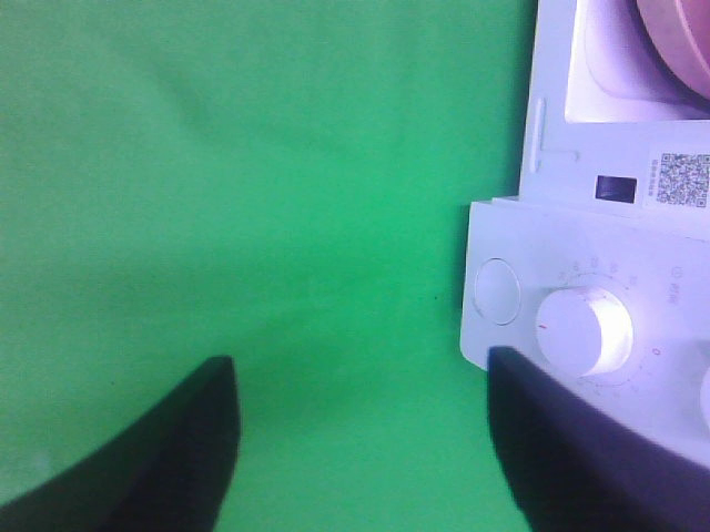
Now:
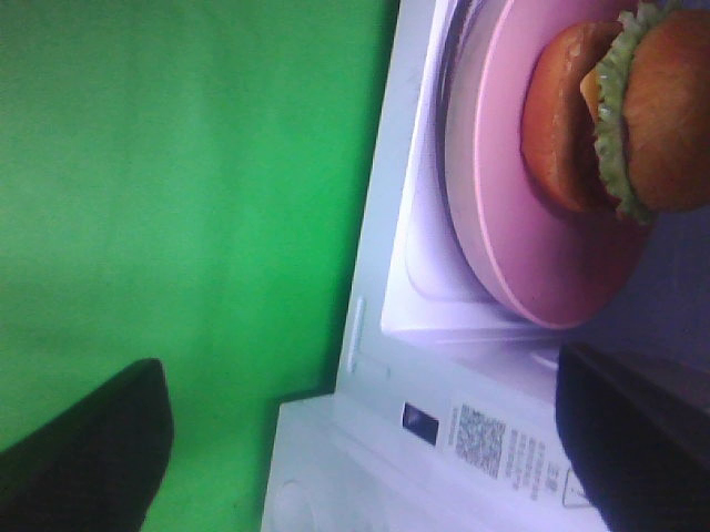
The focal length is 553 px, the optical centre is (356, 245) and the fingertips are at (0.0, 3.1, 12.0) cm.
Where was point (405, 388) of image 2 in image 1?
[597, 163]
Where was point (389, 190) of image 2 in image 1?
out of view
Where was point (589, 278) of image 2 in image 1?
out of view
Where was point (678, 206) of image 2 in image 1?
out of view
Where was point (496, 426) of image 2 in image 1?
[702, 160]
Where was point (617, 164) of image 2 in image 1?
out of view
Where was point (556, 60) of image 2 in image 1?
out of view
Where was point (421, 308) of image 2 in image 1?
[604, 102]
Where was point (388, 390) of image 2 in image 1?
[578, 170]
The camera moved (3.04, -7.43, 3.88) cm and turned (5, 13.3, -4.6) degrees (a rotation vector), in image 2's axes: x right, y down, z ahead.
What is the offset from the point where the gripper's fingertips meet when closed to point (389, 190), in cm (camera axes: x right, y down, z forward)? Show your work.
In image 1: out of view, so can't triangulate
Depth by eye ≈ 27.9 cm
Right of the camera = (x − centre x) × depth / focal length = (389 − 356) × 27.9 / 553 = 1.7 cm
Down from the camera = (y − centre y) × depth / focal length = (190 − 245) × 27.9 / 553 = -2.8 cm
Offset = (right, down, depth) − fingertips = (1.7, -2.8, 27.9) − (0.0, 3.1, 12.0) = (1.7, -5.9, 15.9) cm
Between the fingers? no
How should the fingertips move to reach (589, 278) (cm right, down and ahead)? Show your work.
In image 1: out of view, so can't triangulate
Depth by eye ≈ 32.9 cm
Right of the camera = (x − centre x) × depth / focal length = (589 − 356) × 32.9 / 553 = 13.9 cm
Down from the camera = (y − centre y) × depth / focal length = (278 − 245) × 32.9 / 553 = 2.0 cm
Offset = (right, down, depth) − fingertips = (13.9, 2.0, 32.9) − (0.0, 3.1, 12.0) = (13.9, -1.1, 20.9) cm
Between the fingers? no
